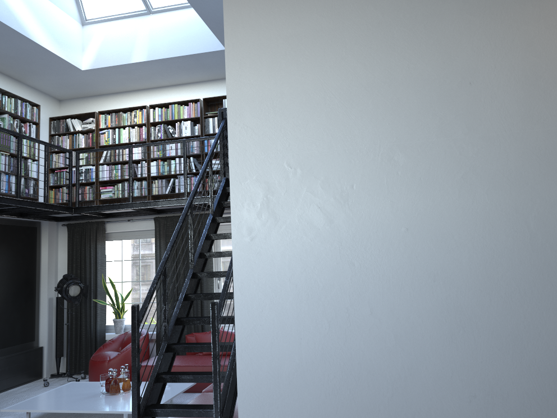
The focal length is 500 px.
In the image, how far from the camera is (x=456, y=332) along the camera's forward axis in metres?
2.49

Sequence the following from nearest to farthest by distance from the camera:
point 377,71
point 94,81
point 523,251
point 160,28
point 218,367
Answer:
1. point 523,251
2. point 377,71
3. point 218,367
4. point 160,28
5. point 94,81

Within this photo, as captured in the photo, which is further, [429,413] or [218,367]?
[218,367]

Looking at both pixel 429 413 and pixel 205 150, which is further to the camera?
pixel 205 150

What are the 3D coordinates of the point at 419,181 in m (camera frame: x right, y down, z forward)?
(0.74, -0.14, 2.59)

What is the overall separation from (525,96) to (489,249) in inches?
31.5

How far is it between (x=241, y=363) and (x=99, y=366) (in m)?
4.87

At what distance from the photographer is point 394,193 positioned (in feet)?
8.58

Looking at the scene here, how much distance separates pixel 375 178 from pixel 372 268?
476mm

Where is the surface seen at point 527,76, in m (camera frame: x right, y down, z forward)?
(1.27, -0.68, 2.52)

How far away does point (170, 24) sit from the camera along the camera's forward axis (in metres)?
7.01

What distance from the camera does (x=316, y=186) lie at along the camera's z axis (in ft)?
8.89

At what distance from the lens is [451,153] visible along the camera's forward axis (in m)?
2.57

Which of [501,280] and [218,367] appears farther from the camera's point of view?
[218,367]

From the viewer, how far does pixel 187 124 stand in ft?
25.1

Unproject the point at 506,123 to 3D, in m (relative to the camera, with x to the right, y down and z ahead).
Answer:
(1.16, -0.43, 2.52)

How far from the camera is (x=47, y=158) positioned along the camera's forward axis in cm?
670

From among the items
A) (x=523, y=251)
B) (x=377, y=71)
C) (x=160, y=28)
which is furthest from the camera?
(x=160, y=28)

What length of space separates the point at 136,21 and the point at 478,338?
256 inches

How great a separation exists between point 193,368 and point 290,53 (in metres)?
4.79

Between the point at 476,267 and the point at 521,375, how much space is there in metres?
0.54

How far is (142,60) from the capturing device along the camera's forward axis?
7.05 metres

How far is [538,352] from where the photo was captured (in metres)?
2.40
